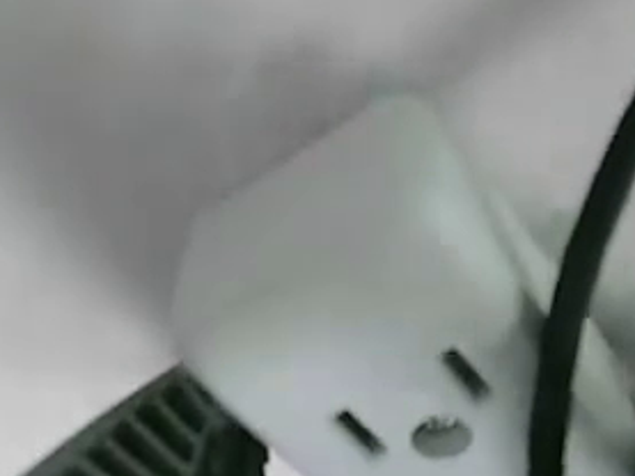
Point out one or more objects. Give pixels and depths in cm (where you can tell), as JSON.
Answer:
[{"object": "white outlet block", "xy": [388, 335], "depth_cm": 8.7}, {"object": "black cable", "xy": [629, 175]}]

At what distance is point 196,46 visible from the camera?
0.091 m

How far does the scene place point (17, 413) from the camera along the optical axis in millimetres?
118

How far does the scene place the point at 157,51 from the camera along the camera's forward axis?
3.60 inches

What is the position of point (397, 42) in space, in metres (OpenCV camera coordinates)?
(0.007, -0.017, 0.090)

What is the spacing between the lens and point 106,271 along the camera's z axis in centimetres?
10.6

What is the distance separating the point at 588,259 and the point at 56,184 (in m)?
0.050

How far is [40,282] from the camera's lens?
4.22 inches

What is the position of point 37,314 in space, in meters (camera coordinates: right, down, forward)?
(-0.029, 0.008, 0.110)

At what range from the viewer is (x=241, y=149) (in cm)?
9.7

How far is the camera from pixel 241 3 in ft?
0.289

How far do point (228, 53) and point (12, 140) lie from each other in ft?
0.075

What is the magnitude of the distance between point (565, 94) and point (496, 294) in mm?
19

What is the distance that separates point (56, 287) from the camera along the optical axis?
4.22 inches
